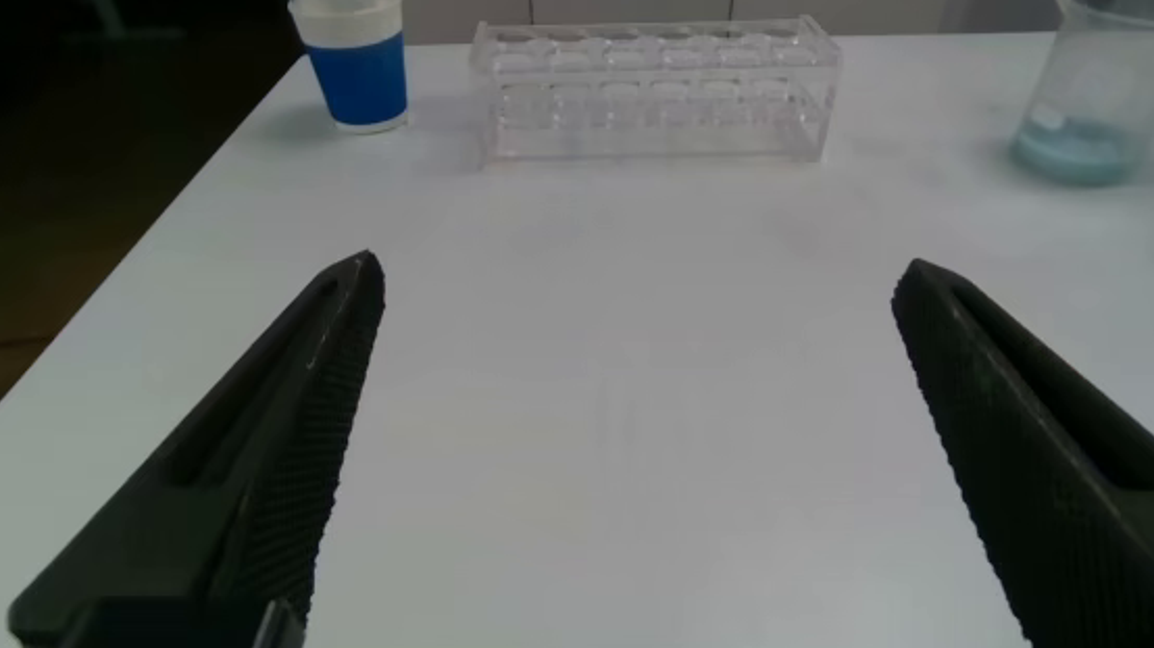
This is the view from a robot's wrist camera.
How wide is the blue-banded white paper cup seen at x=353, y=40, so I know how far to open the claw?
Looks like 0.063 m.
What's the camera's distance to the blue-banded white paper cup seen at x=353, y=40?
Roughly 0.458 m from the viewpoint.
